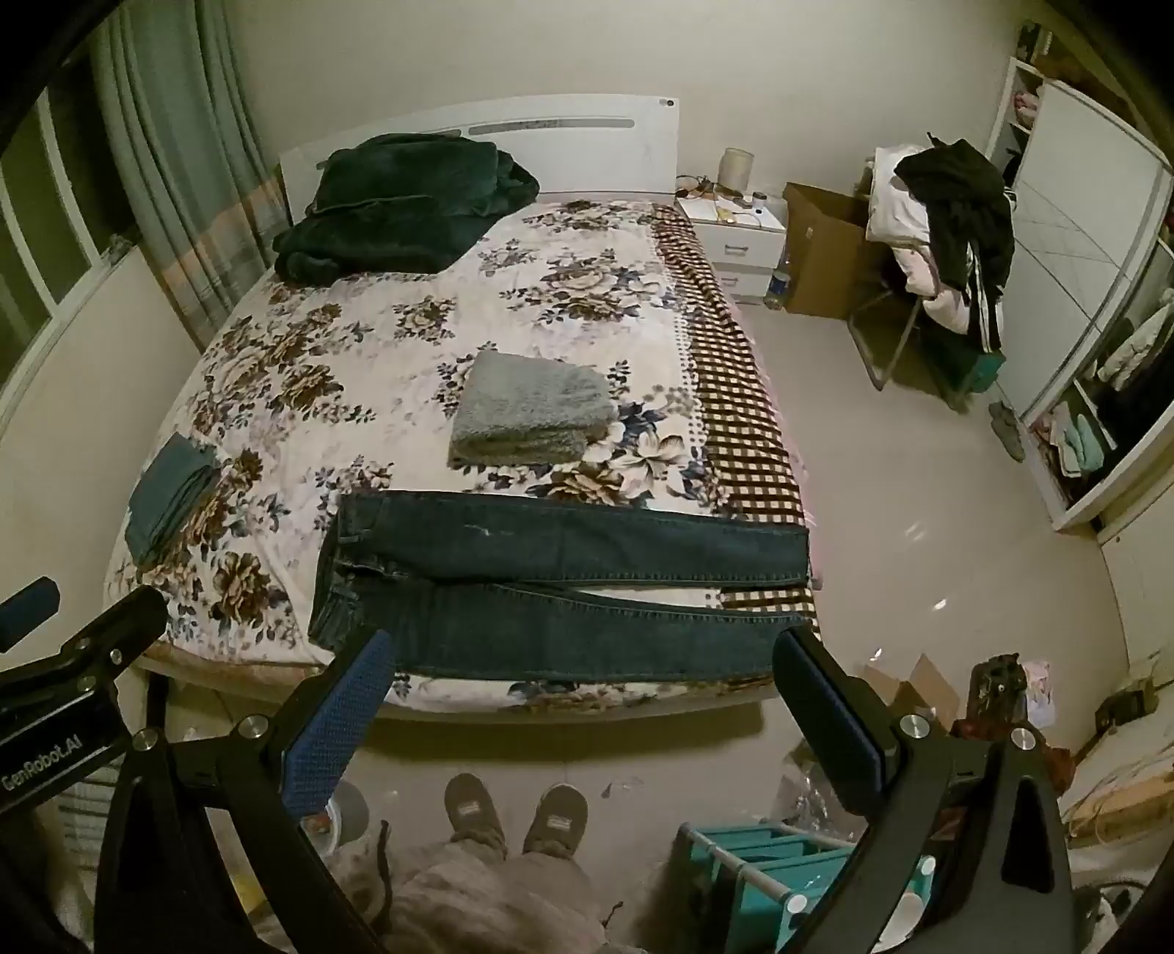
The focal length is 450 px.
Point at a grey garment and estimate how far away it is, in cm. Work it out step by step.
Pixel: (523, 409)
Edges: (460, 406), (606, 430)
Size in pixels = sqrt((606 - 460)^2 + (430 - 406)^2) = 148 px
Physical size ≈ 27.9 cm
Depth = focal length * physical size / size in pixels = 450 * 27.9 / 148 = 84.8 cm
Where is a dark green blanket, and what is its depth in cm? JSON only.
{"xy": [401, 200], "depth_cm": 120.2}
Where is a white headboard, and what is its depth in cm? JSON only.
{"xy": [580, 140], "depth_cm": 146.1}
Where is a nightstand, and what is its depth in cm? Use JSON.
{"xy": [743, 249], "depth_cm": 166.3}
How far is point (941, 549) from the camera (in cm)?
128.6
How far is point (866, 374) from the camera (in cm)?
176.0
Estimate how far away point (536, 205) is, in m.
1.54
